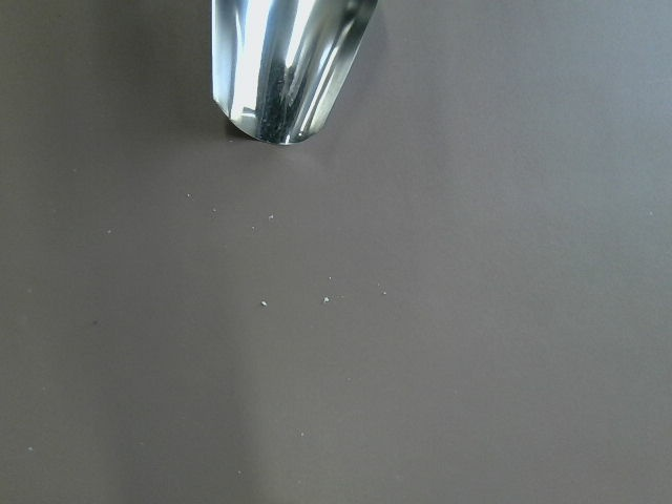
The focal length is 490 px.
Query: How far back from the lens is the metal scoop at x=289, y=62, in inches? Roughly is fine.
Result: I'd say 11 inches.
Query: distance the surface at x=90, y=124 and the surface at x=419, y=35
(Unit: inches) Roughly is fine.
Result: Around 9 inches, point to point.
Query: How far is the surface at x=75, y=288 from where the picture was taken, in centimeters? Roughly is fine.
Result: It's 31 centimeters away.
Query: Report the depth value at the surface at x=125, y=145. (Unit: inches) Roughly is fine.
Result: Around 12 inches.
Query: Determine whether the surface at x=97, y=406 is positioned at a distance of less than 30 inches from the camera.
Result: yes
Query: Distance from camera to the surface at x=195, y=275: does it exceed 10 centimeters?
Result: yes
